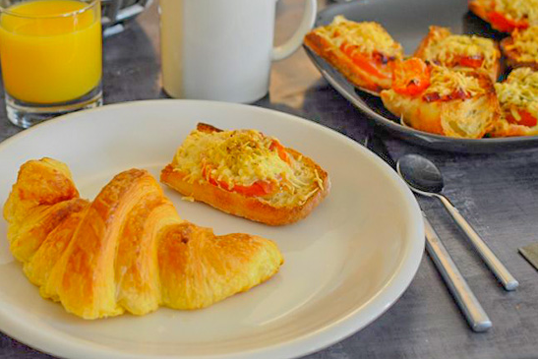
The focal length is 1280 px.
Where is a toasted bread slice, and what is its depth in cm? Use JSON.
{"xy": [246, 174], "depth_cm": 77.7}
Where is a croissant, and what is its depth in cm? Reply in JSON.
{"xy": [123, 245], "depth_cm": 70.4}
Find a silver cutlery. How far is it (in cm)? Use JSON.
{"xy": [441, 257], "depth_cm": 74.6}
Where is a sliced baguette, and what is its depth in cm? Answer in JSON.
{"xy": [248, 204], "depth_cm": 76.8}
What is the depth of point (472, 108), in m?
0.824
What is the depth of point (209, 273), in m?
0.700
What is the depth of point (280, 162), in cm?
78.5
